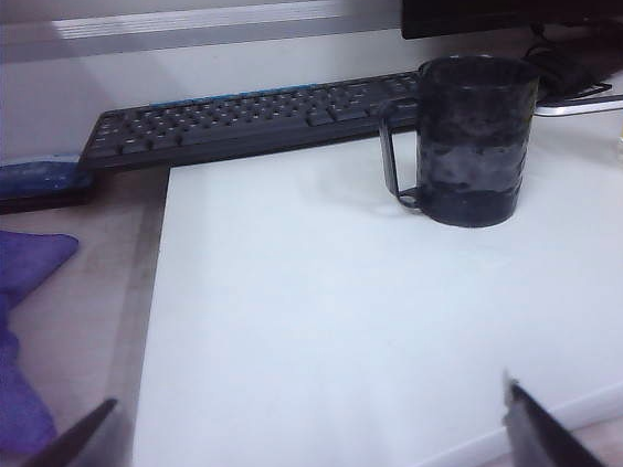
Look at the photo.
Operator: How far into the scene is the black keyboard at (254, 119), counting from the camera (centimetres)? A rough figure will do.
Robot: approx. 48 cm
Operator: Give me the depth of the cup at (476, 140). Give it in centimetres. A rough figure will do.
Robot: approx. 31 cm
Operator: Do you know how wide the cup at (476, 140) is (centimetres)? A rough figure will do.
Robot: approx. 10 cm
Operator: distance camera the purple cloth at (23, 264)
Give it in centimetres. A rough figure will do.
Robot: approx. 39 cm
